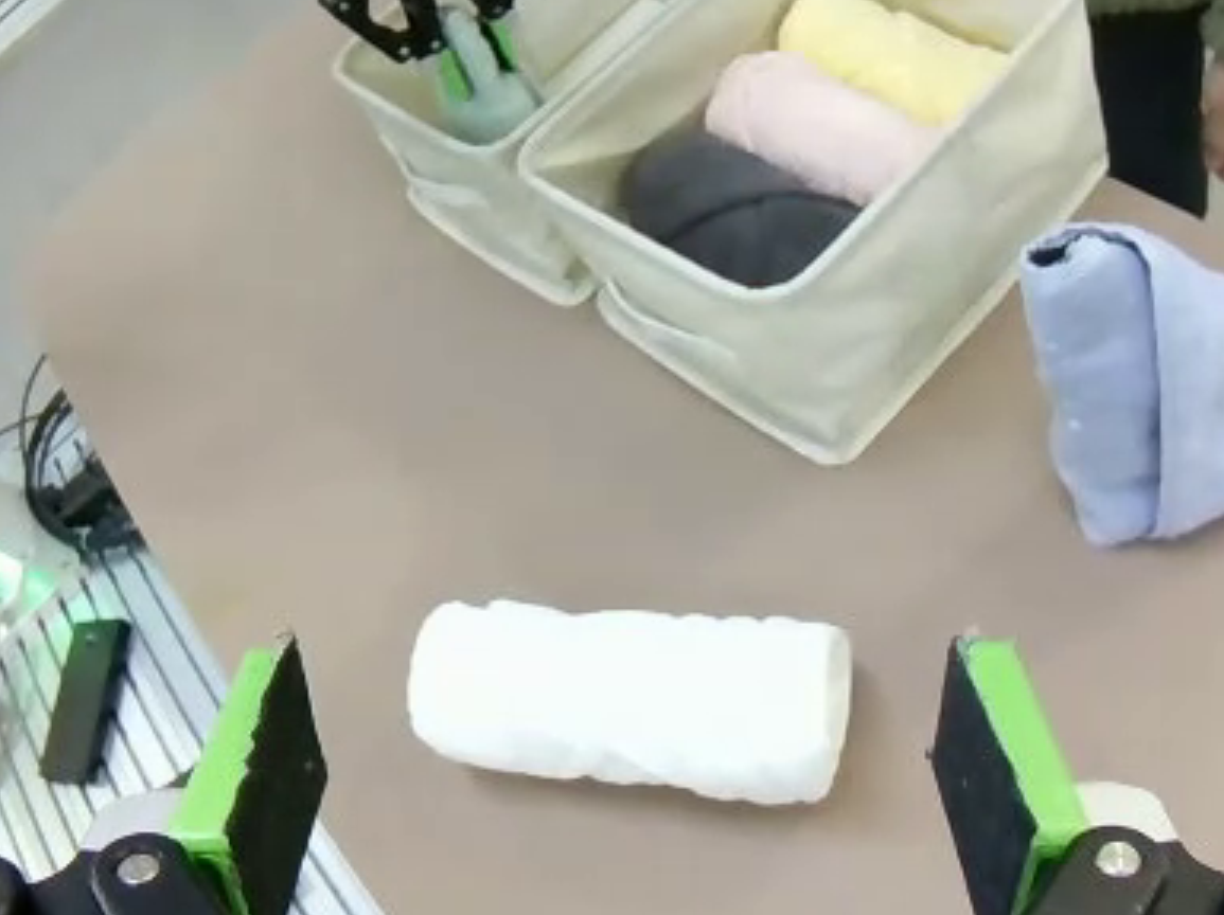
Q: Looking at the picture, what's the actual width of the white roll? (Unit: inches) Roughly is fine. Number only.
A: 3
